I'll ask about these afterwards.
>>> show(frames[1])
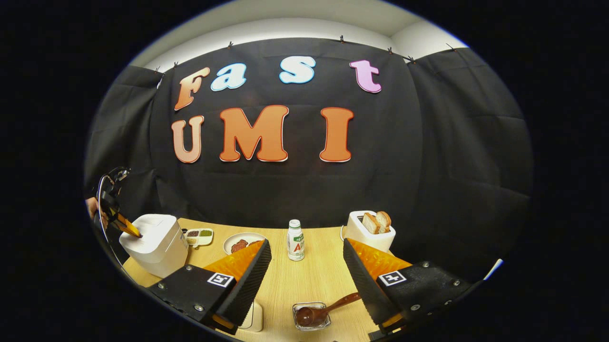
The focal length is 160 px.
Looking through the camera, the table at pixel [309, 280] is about 37.9 centimetres away.
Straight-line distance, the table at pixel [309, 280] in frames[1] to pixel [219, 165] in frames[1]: 73.1 centimetres.
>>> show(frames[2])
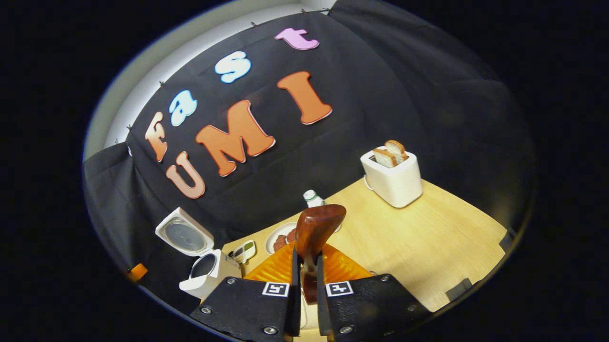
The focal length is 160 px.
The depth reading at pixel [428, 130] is 59.7 centimetres.
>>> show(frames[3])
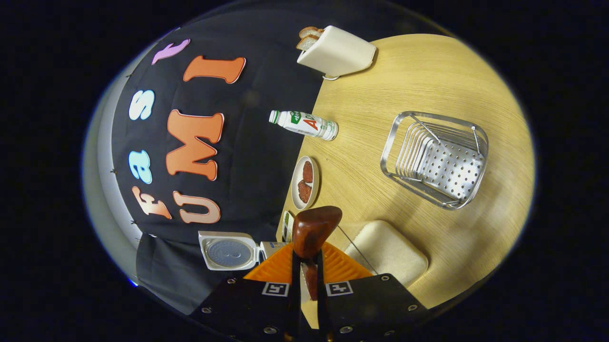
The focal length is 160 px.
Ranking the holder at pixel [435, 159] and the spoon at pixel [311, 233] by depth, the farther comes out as the holder.
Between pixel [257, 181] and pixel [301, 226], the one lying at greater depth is pixel [257, 181].
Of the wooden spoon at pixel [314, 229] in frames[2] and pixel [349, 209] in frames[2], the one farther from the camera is pixel [349, 209] in frames[2].
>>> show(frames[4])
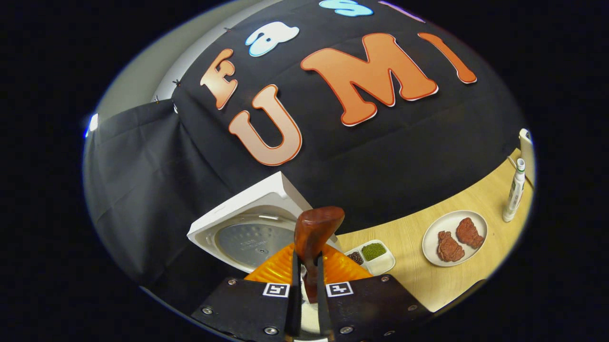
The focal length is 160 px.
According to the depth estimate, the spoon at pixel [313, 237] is 9.1 centimetres from the camera.
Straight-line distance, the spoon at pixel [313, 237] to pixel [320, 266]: 2.7 centimetres.
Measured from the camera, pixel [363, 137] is 44.5 centimetres away.
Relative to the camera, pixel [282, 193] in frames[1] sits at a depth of 76.5 centimetres.
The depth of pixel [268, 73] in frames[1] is 62.2 centimetres.
